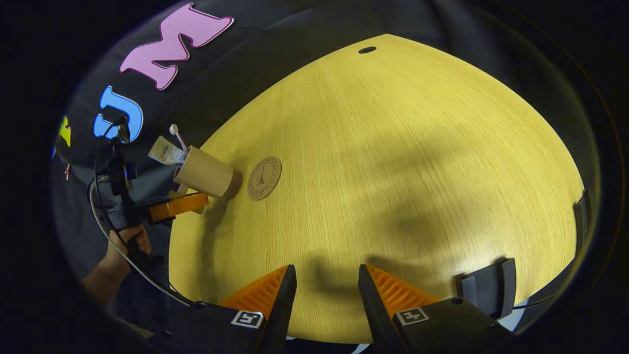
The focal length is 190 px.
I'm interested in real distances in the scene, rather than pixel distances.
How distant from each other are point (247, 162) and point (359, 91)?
29.5cm

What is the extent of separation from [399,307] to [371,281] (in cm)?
3.8

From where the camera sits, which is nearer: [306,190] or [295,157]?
[306,190]

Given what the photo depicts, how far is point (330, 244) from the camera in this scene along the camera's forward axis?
198 mm

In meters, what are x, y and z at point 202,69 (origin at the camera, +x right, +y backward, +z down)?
(-0.361, -0.416, -0.404)

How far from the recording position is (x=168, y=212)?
0.762ft

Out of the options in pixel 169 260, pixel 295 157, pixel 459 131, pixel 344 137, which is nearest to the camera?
pixel 459 131

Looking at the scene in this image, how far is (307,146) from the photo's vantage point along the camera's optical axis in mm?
304

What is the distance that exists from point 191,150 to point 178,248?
20.08 inches

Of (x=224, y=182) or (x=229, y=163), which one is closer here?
(x=224, y=182)

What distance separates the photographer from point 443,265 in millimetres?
116

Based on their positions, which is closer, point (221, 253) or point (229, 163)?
point (221, 253)

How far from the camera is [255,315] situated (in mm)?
61

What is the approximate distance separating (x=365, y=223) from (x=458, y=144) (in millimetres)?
149

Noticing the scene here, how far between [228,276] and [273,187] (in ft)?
0.695

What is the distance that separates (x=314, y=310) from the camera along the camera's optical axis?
0.162 metres

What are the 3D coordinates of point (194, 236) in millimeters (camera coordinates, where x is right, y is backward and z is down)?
(-354, -432, 189)

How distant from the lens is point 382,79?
28.4 centimetres

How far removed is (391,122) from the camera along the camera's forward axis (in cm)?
22.8

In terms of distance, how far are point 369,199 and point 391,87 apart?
0.731 feet

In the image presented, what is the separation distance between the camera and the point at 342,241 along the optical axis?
0.191 metres

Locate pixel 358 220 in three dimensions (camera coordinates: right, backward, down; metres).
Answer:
(0.049, -0.192, 0.053)

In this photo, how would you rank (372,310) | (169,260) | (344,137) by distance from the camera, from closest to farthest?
(372,310), (344,137), (169,260)
